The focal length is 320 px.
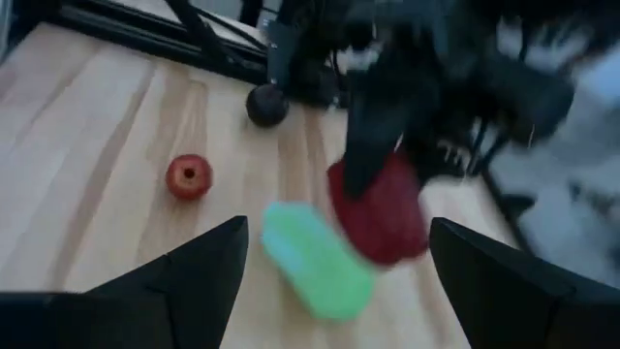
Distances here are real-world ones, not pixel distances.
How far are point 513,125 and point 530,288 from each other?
7.03 inches

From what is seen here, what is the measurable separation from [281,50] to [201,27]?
133mm

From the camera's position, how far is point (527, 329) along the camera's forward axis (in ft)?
0.212

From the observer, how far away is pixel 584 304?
0.054 metres

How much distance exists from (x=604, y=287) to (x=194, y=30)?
19.55 inches

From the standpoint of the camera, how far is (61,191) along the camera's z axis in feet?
0.942

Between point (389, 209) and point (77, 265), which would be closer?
point (389, 209)

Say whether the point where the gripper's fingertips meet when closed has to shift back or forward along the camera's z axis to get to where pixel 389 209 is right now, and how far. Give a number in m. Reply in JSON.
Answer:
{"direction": "forward", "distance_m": 0.083}

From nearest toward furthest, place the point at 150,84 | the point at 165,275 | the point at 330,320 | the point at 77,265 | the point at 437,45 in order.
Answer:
the point at 165,275, the point at 437,45, the point at 77,265, the point at 330,320, the point at 150,84

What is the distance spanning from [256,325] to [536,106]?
27.2cm

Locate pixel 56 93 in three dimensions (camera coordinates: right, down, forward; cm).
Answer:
(-28.6, -9.3, 34.9)

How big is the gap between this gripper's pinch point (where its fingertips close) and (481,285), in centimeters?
4.6

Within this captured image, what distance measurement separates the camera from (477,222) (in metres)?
0.504

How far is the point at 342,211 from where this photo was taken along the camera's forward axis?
0.666ft

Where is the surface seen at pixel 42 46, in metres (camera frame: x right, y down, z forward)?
(-0.331, -0.161, 0.383)

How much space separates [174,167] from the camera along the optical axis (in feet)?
0.990

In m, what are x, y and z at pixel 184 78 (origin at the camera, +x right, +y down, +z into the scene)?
(-0.181, -0.141, 0.449)

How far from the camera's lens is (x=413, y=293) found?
37.0 cm

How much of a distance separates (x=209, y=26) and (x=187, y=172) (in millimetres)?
258

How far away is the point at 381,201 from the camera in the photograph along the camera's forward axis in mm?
193

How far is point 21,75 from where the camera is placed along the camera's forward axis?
0.347 m

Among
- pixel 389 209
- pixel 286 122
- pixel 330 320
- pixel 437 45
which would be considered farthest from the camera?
pixel 286 122

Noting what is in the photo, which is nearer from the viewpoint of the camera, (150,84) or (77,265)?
(77,265)

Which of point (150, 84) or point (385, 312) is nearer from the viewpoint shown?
point (385, 312)

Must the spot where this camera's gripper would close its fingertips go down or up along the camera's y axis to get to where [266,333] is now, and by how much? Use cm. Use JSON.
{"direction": "down", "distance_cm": 12.2}

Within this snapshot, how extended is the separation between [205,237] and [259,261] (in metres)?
0.246

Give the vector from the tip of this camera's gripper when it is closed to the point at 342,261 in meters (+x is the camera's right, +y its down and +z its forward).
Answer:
(0.018, 0.058, 0.173)
